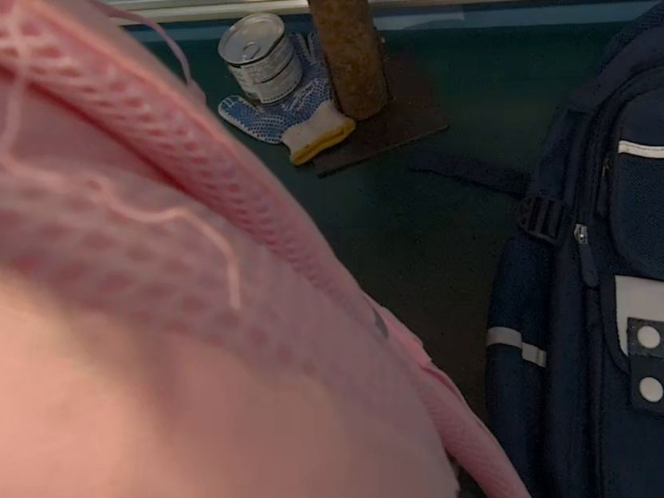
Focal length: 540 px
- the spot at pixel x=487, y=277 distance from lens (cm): 45.1
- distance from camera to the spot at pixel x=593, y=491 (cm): 31.1
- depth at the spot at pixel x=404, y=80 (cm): 60.6
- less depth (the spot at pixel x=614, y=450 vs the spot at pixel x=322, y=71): spot at pixel x=614, y=450
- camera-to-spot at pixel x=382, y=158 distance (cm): 55.5
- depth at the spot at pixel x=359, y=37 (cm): 51.2
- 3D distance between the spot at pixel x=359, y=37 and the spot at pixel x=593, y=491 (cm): 40.6
